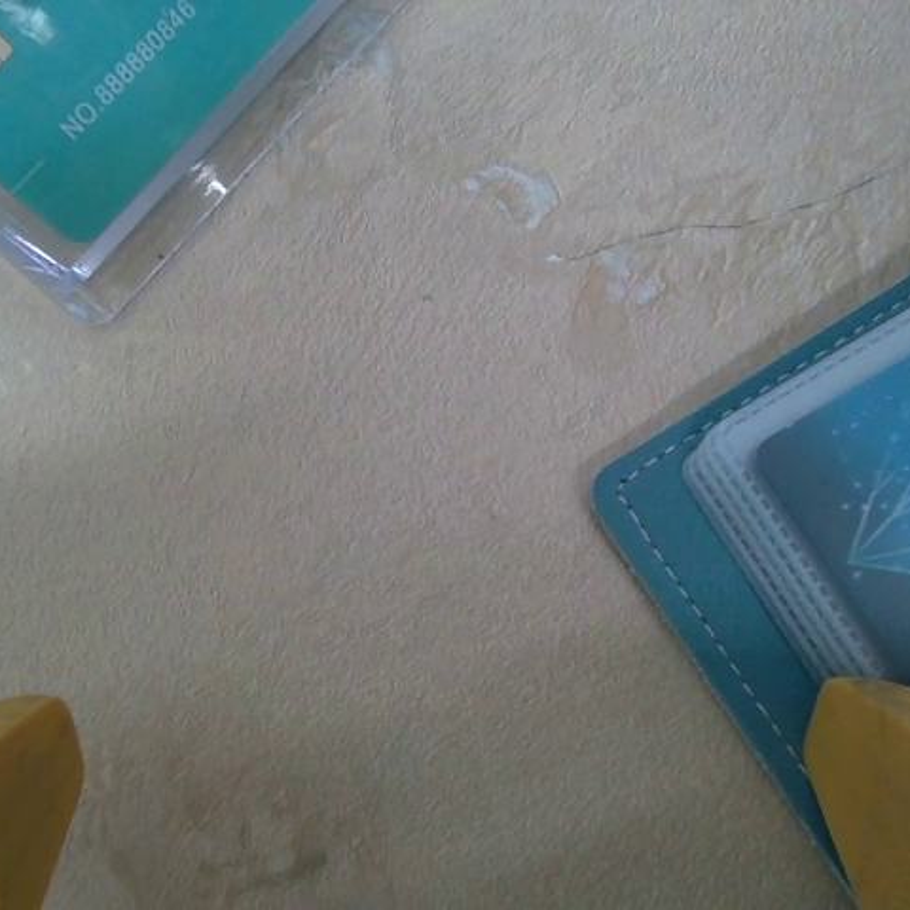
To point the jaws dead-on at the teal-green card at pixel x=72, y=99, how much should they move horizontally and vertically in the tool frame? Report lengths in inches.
Move the gripper 2.1 inches left and 2.8 inches up.
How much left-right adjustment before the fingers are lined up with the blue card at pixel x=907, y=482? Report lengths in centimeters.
Maybe 5.8 centimeters right.
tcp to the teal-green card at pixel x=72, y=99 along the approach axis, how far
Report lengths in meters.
Looks like 0.048 meters.
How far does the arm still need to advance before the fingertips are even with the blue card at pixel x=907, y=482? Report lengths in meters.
Roughly 0.011 meters ahead of the tips.
